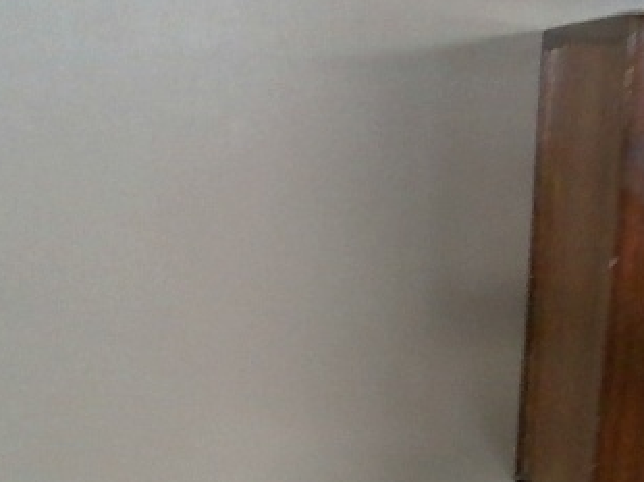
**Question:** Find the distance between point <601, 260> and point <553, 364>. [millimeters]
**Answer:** Roughly 124 mm.

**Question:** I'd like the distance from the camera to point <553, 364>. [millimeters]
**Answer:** Roughly 499 mm.

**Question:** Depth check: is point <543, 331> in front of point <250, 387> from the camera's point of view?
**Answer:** Yes.

